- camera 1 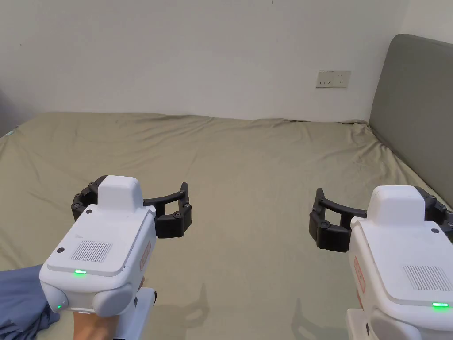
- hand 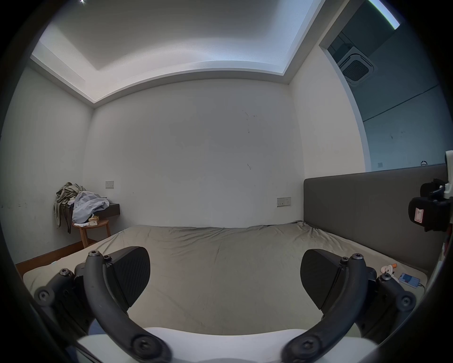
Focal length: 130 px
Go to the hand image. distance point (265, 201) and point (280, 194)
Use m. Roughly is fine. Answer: 0.2 m
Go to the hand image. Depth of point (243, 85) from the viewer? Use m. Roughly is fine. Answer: 1.5 m
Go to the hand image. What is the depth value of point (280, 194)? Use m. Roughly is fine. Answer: 1.4 m
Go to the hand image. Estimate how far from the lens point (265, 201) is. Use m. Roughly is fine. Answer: 1.4 m
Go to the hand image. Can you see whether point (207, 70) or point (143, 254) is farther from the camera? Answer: point (207, 70)
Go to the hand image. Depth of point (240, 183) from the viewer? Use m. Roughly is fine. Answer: 1.4 m
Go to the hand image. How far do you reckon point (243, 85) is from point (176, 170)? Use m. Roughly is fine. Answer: 1.4 m
